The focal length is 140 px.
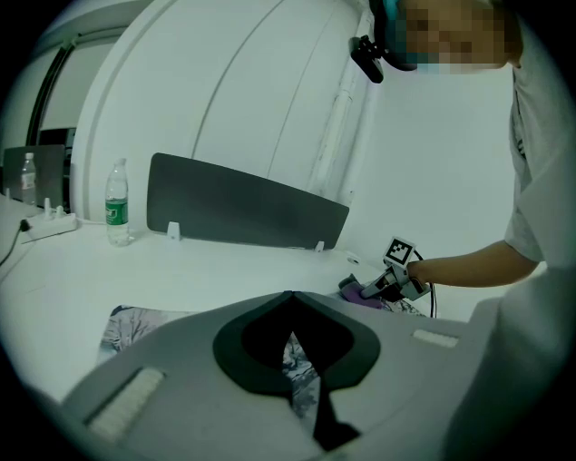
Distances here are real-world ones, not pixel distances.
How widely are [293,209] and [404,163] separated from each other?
687 millimetres

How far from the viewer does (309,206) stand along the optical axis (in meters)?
0.540

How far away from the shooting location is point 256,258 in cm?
44.4

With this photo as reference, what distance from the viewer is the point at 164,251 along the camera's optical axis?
0.303m

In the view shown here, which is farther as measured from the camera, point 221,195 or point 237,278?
point 221,195

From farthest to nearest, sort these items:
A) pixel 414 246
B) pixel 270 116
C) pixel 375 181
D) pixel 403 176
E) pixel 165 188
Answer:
1. pixel 375 181
2. pixel 403 176
3. pixel 270 116
4. pixel 165 188
5. pixel 414 246

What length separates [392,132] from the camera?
1.965 ft

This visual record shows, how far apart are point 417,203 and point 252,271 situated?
81.5 cm

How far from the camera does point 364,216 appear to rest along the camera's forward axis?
2.550 feet

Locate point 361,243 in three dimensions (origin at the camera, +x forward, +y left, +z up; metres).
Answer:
(0.781, -0.453, -0.083)

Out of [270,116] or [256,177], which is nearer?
[256,177]

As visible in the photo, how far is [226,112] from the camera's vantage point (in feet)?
1.261

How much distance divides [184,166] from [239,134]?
0.812 ft

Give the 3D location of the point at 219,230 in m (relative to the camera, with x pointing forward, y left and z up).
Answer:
(0.431, 0.231, 0.001)

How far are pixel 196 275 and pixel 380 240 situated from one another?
84.6 centimetres

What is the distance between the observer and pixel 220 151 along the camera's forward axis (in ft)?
1.432

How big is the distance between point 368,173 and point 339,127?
38.6 centimetres

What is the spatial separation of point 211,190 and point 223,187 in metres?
0.037

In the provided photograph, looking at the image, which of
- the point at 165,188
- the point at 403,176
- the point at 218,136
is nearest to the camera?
the point at 165,188

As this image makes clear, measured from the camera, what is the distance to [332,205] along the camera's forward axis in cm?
58.6

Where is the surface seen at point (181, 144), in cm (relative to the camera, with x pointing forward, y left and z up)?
(36.3, 37.7, 30.0)

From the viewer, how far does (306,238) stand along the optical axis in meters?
0.603

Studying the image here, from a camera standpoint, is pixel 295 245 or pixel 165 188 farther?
pixel 295 245
